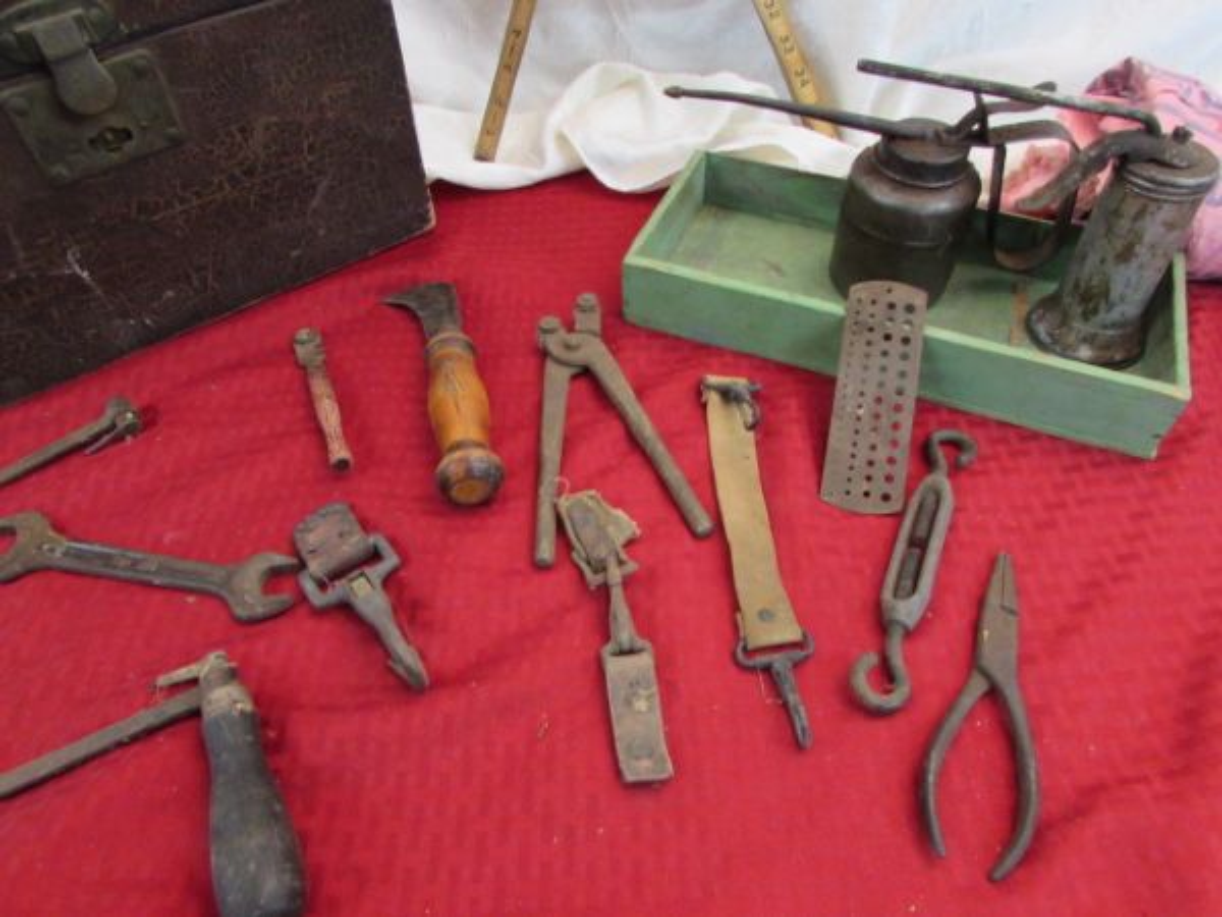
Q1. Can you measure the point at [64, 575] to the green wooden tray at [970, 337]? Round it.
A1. 53 centimetres

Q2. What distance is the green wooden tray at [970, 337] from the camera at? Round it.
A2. 76 centimetres

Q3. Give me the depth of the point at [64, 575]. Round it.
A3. 71 centimetres

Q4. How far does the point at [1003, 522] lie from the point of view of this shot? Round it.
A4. 73 centimetres

